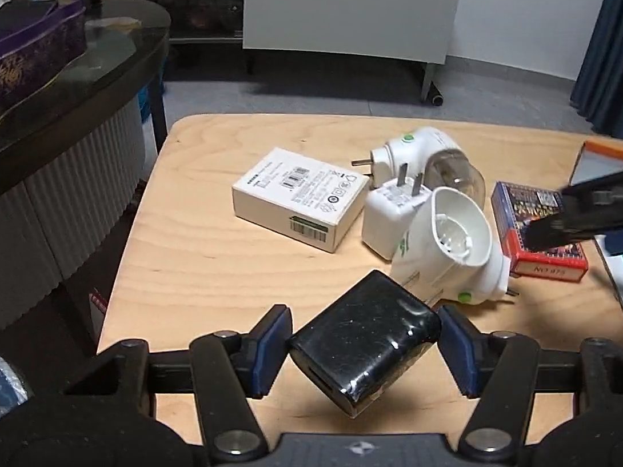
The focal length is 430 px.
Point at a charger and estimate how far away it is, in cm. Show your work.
Position in the image: (390, 210)
Opposite edges: (367, 245), (410, 178)
Span in pixels = √((410 - 367)² + (245 - 178)²) = 80 px
Actual span ≈ 5.0 cm
Depth = focal length × actual span / span in pixels = 430 × 5.0 / 80 = 26.9 cm
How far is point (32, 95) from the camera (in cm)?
26.7
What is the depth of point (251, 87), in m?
1.309
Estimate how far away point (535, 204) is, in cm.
30.7
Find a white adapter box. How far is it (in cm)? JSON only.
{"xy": [307, 199], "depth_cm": 26.6}
